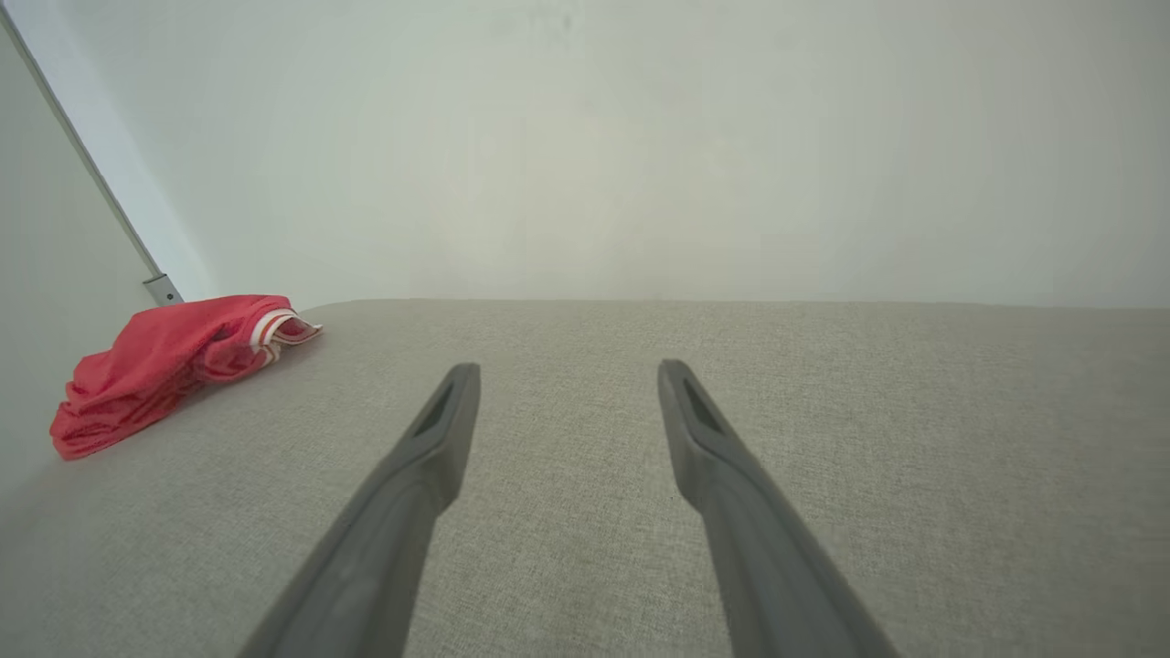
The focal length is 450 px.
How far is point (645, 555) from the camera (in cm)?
17.5
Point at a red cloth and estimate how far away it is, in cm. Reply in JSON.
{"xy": [193, 344], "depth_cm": 35.4}
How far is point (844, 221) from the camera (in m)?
0.44
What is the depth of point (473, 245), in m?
0.63
